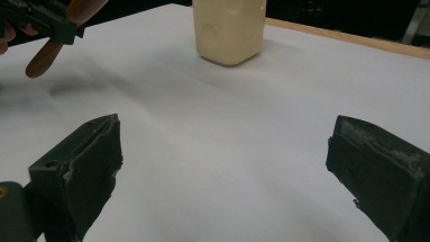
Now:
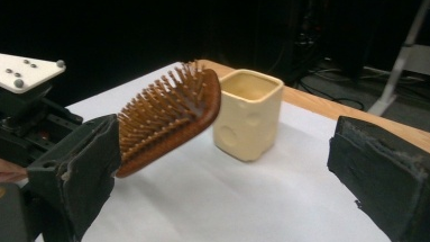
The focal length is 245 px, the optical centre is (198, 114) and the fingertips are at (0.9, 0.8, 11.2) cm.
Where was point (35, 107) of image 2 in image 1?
out of view
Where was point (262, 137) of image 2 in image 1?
[245, 35]
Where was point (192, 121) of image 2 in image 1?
out of view
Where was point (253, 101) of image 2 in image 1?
out of view
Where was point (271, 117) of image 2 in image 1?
[254, 9]
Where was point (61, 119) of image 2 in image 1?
out of view
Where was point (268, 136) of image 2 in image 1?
[253, 38]
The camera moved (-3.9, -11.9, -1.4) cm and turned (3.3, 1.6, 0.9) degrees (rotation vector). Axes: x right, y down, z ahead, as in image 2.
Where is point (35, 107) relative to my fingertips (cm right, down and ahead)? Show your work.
In image 1: out of view, so can't triangulate
Estimated depth ≈ 24.1 cm
Right of the camera ≈ -16.3 cm
Down from the camera ≈ -0.7 cm
Offset = (right, down, depth) − fingertips = (-16.3, -0.7, 24.1) − (0.9, 0.8, 11.2) = (-17.2, -1.5, 12.9) cm
Between the fingers? no
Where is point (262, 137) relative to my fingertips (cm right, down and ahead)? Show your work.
In image 1: (245, 35)
Lens distortion: small
Without the rotation = (245, 35) rotated by (-3.3, -1.6, -0.9) degrees = (236, 50)
Shift in y = 50 − 137 = -87 px
Pixels from centre = 50 − 114 = -64 px
Depth = (focal length × move down − pixels from centre × move ahead) / shift = (245 × (-11.9) − (-64) × (-1.4)) / (-87) = (-2915.5 − 89.6) / (-87) = -3005.1 / (-87) = 34.5 cm
Right of the camera ≈ 9.0 cm
Down from the camera ≈ 3.4 cm
Offset = (right, down, depth) − fingertips = (9.0, 3.4, 34.5) − (0.9, 0.8, 11.2) = (8.1, 2.6, 23.3) cm
Between the fingers? no
